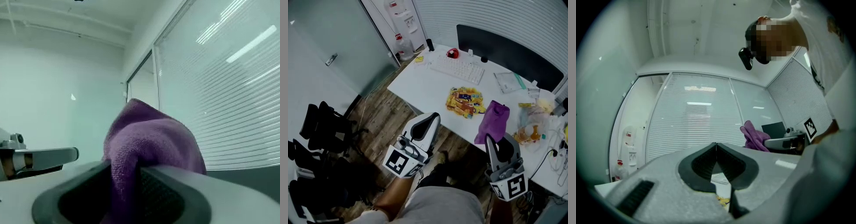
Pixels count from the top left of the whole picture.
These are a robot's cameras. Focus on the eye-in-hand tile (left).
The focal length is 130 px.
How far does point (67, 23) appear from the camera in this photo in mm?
2108

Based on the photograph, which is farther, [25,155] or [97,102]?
[97,102]

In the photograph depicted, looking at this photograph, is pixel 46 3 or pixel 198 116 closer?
pixel 198 116

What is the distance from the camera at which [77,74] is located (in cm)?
213.1

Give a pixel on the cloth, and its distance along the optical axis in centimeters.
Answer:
(151, 142), 11.0 centimeters

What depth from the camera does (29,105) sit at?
5.422 feet

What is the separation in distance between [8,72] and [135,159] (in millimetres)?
2804

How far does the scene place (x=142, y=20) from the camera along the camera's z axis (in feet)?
6.555

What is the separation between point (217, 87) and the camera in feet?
2.384

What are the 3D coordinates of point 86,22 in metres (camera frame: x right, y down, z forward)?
(-1.073, -1.861, 2.206)

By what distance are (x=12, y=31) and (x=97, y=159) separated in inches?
123.30

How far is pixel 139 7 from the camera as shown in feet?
6.922

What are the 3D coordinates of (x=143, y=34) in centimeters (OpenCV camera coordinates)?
(8.0, -121.9, 186.9)

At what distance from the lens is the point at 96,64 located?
2.347 meters

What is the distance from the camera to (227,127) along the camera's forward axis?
2.101 feet

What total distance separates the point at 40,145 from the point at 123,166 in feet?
6.937

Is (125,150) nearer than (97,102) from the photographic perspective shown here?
Yes

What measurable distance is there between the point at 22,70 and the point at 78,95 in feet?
3.797
